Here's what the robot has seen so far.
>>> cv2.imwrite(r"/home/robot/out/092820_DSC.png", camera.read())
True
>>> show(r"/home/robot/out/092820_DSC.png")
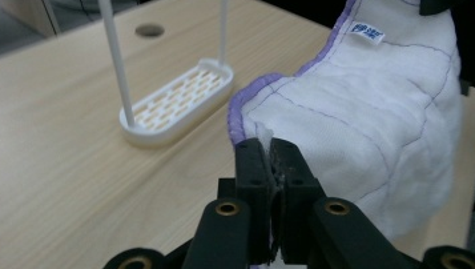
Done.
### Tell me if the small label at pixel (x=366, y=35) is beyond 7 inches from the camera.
Yep

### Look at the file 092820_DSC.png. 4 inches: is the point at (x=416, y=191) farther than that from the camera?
Yep

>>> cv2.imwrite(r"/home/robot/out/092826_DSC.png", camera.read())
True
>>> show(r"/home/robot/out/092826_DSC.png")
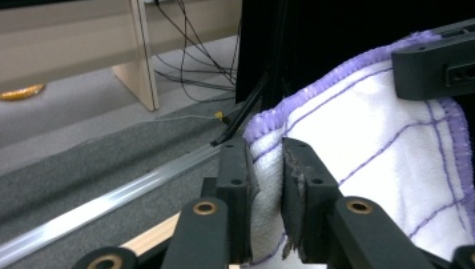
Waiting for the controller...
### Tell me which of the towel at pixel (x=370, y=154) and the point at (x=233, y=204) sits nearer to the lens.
The point at (x=233, y=204)

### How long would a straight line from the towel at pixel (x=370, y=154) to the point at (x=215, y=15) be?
Approx. 63.8 inches

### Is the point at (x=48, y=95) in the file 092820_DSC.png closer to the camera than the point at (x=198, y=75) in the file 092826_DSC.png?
Yep

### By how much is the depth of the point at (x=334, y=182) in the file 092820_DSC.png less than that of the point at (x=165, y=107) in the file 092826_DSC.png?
61.4 inches

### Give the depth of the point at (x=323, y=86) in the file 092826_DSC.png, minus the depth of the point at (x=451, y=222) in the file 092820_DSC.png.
-6.6 inches

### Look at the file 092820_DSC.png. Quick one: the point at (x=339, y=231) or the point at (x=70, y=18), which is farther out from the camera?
The point at (x=70, y=18)

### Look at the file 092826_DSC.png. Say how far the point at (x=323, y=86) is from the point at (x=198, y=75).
Approx. 76.9 inches

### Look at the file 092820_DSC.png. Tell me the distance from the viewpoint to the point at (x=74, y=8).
Approx. 71.1 inches

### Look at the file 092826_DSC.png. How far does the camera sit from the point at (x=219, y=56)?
Approx. 82.8 inches

